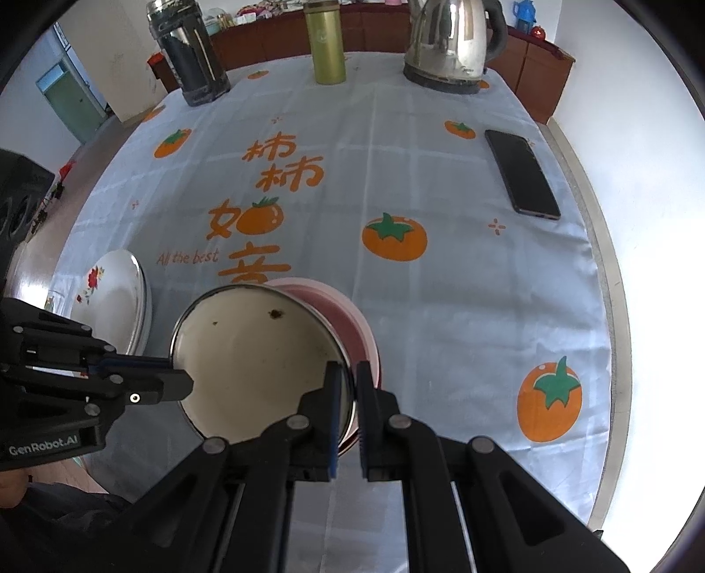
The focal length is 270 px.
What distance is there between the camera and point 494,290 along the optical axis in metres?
0.229

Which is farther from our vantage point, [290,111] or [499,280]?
[290,111]

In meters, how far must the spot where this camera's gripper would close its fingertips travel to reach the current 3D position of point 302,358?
0.029

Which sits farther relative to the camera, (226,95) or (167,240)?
(226,95)

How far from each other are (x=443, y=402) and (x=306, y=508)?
15.0 cm

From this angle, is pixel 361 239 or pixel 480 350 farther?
pixel 361 239

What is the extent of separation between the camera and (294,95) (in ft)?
1.253

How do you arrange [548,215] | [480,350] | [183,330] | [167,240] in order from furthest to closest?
[167,240], [548,215], [480,350], [183,330]

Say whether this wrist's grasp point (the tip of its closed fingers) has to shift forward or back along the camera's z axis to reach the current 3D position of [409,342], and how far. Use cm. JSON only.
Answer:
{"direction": "forward", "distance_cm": 9.2}

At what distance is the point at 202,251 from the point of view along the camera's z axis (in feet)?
0.906

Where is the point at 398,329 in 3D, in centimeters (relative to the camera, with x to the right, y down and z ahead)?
(4.5, 2.4, 22.6)

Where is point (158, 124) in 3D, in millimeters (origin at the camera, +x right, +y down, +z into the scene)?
(-465, -444, 442)

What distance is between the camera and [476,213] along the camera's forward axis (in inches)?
10.19

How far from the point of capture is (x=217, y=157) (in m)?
0.336

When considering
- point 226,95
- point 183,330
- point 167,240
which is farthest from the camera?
point 226,95

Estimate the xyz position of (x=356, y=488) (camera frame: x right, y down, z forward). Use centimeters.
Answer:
(0.9, 15.4, 18.4)

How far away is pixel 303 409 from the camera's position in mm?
89

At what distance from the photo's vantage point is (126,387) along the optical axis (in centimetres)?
8.9

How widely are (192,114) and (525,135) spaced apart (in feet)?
2.180

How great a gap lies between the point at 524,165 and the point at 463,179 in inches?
4.42

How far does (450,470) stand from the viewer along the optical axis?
0.064 metres

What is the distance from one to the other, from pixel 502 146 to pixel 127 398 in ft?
1.514

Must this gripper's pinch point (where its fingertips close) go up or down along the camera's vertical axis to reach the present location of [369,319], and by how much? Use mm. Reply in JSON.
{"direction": "up", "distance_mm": 21}

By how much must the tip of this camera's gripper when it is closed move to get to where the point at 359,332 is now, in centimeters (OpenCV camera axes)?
(0.8, -1.8, 3.4)

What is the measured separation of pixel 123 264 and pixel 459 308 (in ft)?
1.233

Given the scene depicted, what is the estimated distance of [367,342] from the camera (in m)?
0.161

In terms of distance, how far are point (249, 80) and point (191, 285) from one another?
0.537 m
